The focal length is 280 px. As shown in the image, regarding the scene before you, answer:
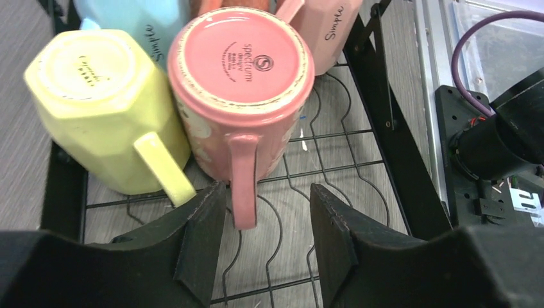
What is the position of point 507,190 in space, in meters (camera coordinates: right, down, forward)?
(0.263, 0.038, 0.306)

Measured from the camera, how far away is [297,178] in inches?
10.33

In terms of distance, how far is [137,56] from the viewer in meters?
0.155

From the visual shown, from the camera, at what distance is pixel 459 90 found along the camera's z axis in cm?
34.6

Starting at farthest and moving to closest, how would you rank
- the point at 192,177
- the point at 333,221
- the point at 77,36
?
the point at 192,177
the point at 77,36
the point at 333,221

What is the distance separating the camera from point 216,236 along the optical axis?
0.399 feet

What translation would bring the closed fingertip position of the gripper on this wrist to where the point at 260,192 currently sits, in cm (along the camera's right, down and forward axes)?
(-0.8, 1.6, 10.2)

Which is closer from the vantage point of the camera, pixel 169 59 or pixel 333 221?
pixel 333 221

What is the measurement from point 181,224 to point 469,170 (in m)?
0.324

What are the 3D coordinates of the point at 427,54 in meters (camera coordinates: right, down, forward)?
(0.221, -0.143, 0.390)

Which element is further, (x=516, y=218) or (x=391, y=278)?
(x=516, y=218)

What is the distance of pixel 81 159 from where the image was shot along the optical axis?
0.168m

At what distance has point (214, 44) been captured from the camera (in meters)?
0.160

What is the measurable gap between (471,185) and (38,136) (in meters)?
0.449

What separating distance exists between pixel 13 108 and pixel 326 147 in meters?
0.313

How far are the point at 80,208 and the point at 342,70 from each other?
11.60 inches

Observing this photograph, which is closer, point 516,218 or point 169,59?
point 169,59

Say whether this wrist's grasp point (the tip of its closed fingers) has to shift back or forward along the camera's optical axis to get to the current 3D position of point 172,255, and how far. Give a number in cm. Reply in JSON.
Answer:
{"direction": "back", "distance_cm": 8.0}

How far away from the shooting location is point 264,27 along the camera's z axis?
0.168 metres

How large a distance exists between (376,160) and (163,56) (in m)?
0.219

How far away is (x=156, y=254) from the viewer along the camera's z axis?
60 mm

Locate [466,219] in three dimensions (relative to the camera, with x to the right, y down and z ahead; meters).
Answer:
(0.201, 0.066, 0.284)

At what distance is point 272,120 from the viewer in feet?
0.492

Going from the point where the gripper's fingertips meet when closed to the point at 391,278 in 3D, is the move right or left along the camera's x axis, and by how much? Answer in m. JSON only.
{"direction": "right", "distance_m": 0.025}

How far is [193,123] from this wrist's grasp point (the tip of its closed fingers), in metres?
0.059

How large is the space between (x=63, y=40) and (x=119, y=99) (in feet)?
0.162

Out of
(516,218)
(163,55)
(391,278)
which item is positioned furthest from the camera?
(516,218)
